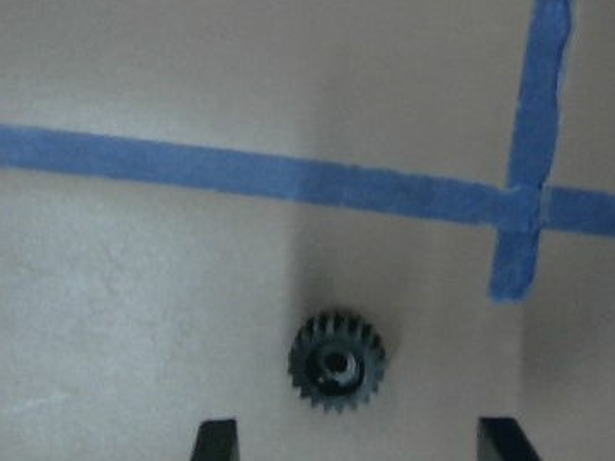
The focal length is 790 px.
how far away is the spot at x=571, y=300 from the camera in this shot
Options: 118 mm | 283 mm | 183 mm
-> 183 mm
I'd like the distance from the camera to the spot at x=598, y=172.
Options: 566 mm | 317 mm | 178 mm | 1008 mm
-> 178 mm
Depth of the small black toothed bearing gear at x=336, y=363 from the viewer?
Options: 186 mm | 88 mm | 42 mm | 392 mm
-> 186 mm
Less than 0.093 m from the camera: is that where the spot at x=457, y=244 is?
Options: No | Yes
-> No
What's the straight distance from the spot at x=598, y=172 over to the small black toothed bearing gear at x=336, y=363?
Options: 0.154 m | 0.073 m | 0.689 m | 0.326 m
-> 0.073 m
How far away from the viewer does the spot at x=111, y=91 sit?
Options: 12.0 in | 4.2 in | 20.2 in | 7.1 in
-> 7.1 in
